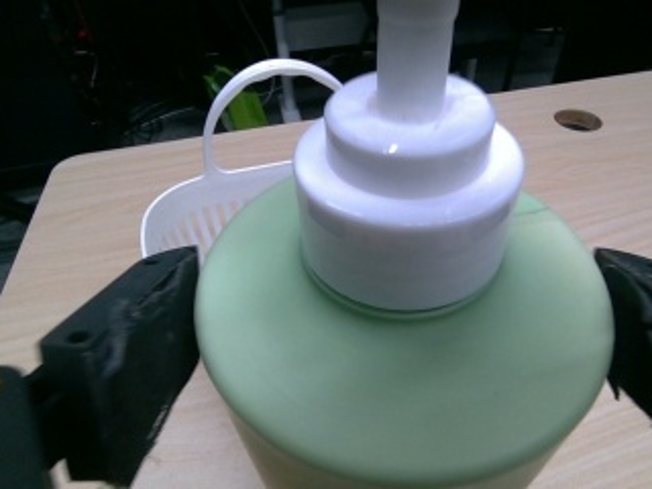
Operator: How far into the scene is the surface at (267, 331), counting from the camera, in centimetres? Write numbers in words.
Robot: Seven centimetres.
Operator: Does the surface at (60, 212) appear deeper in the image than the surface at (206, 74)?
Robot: No.
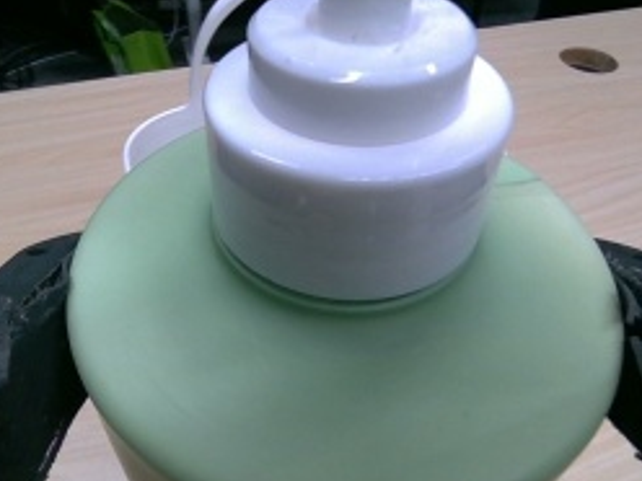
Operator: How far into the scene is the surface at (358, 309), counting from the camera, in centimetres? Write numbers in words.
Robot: Seven centimetres.
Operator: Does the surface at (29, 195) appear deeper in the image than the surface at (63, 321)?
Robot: Yes.
